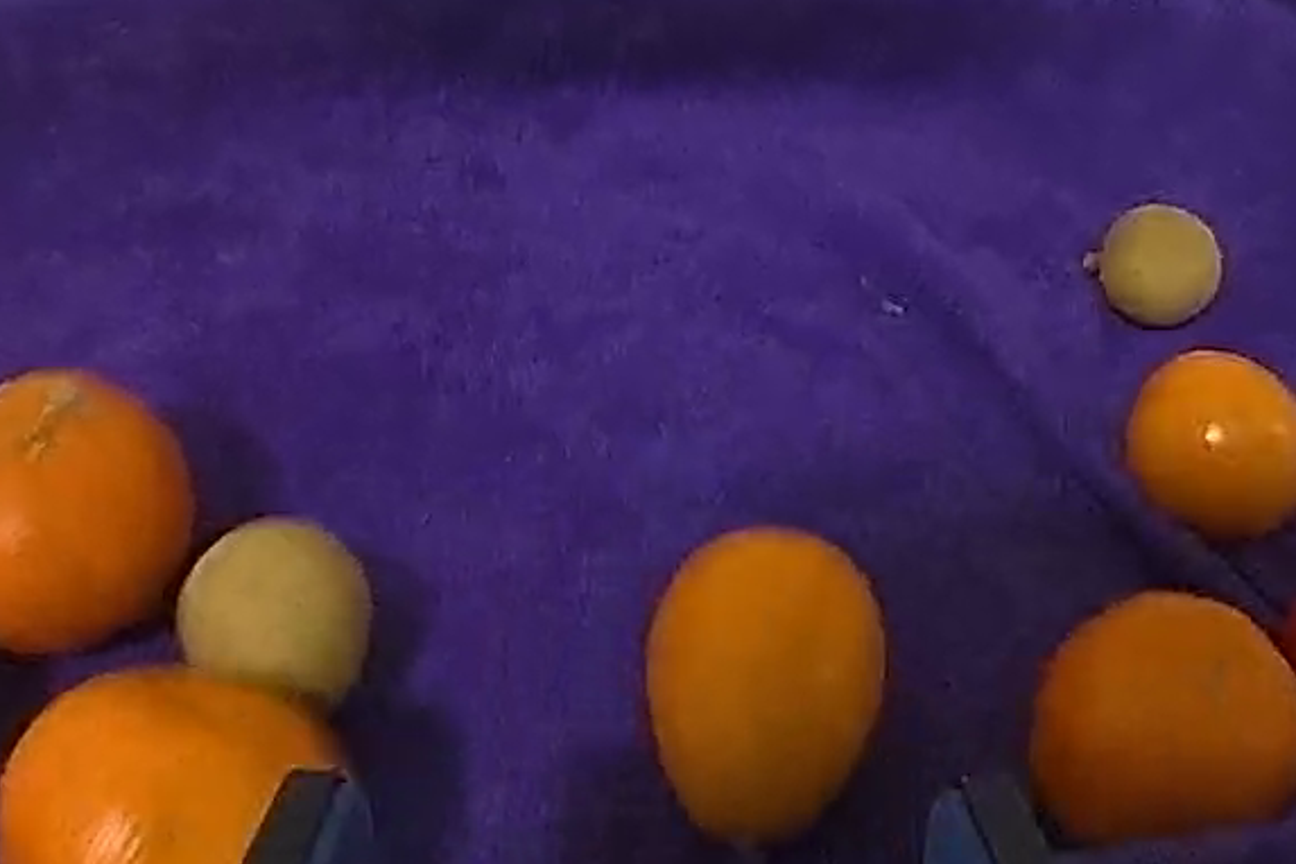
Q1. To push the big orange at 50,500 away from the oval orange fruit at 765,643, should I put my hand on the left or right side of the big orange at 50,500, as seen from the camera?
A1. right

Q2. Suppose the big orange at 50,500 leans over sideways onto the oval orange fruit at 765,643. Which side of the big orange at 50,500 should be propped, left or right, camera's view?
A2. right

